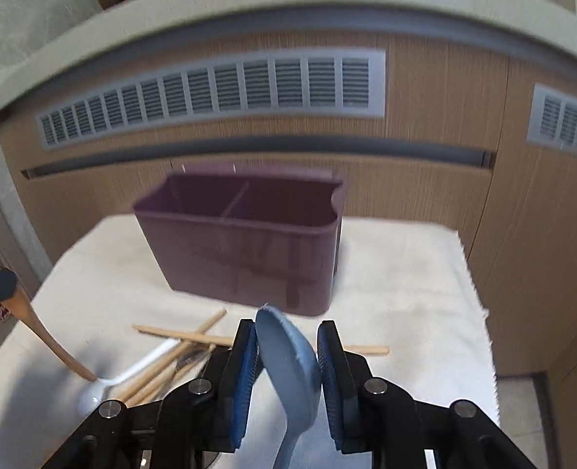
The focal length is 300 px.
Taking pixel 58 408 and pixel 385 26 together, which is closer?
pixel 58 408

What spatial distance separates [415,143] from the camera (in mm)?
331

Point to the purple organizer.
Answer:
[240, 256]

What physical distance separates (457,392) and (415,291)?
11.3 cm

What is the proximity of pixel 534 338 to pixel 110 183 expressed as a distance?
903mm

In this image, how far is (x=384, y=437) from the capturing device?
53 mm

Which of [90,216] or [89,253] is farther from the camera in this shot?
[90,216]

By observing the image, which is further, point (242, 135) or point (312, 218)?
point (242, 135)

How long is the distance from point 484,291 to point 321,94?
0.403 meters

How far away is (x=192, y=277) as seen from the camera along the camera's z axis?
0.286m

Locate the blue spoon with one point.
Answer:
(291,376)

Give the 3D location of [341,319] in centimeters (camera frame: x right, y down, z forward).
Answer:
(4.9, 7.8, 26.8)

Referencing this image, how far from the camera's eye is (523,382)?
24.16 inches

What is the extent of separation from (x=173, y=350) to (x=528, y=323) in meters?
0.629

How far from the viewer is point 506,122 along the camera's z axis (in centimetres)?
28.0

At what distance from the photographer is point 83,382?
214mm

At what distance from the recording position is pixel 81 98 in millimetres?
361

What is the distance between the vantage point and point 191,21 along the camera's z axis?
0.883 feet

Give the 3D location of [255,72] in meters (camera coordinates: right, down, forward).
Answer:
(-0.038, -0.190, 0.316)
